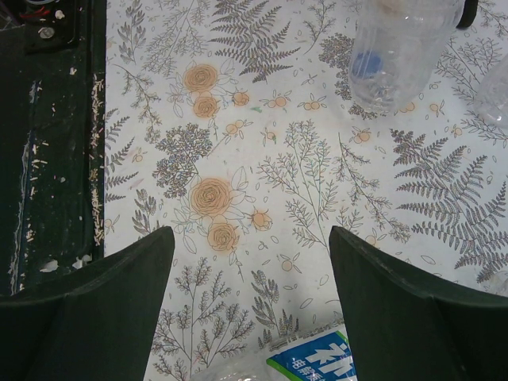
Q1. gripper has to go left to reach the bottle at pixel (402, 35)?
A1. no

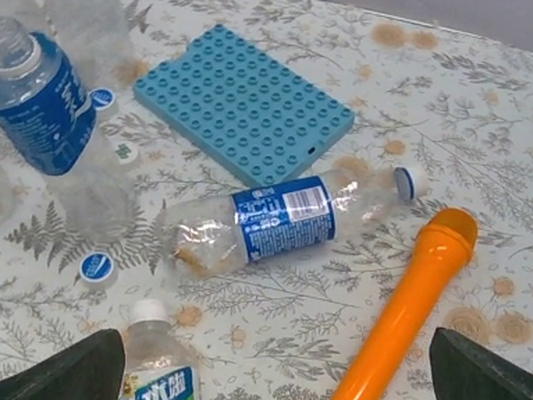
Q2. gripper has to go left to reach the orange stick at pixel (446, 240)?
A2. no

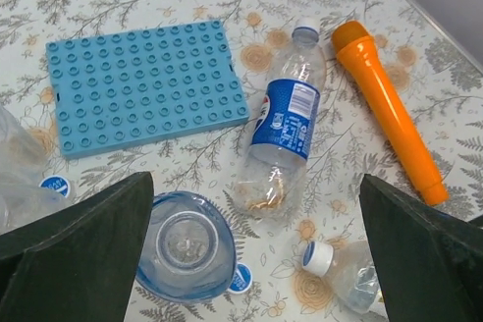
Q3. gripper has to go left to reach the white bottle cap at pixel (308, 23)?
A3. no

